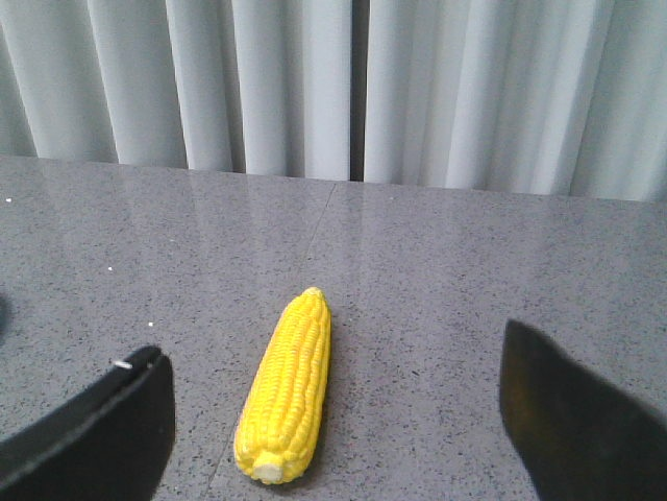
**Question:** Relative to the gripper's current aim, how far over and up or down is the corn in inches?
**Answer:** left: 1.3 inches, down: 5.4 inches

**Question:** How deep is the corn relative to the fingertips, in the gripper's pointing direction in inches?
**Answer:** 6.0 inches

